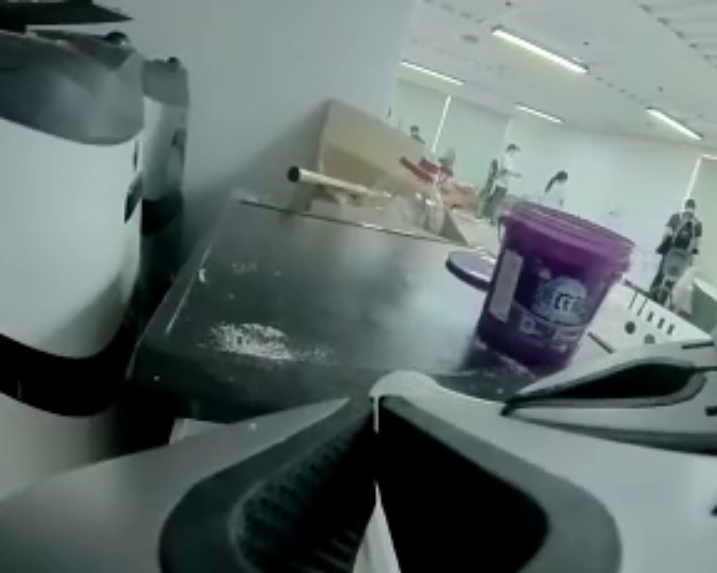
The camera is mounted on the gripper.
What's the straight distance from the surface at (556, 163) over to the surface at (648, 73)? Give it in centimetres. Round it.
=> 226
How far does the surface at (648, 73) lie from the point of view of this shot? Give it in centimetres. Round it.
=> 301
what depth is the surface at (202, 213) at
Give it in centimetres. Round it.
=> 156
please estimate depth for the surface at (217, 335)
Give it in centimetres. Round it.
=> 33
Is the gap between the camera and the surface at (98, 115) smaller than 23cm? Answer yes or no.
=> No.
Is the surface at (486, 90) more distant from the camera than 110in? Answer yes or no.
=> Yes.
